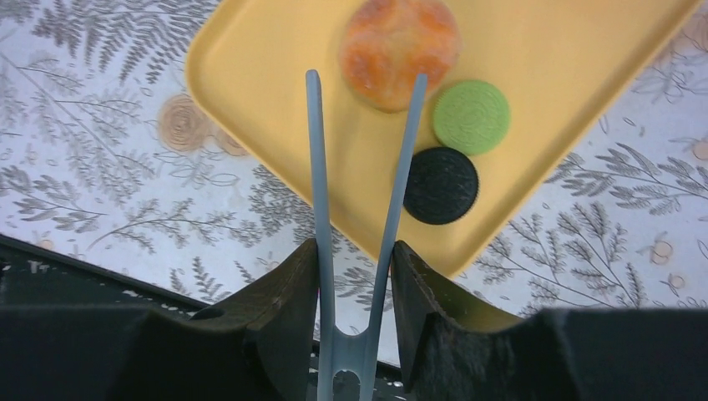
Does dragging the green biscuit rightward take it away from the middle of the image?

yes

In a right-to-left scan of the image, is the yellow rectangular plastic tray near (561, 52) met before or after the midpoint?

before

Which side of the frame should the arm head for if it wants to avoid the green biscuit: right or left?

left

